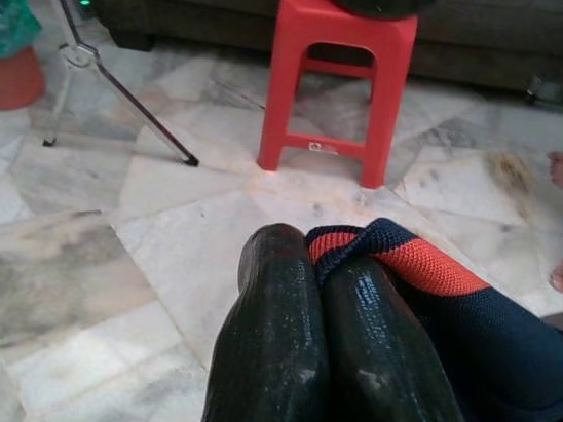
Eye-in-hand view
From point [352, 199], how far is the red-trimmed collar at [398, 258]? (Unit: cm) 99.9
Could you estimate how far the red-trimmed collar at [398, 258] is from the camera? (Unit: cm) 8.1
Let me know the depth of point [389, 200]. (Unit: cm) 107.2
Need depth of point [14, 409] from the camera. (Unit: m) 0.750
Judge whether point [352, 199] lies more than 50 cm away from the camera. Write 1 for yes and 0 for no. 1
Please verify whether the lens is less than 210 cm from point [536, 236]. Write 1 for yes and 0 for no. 1
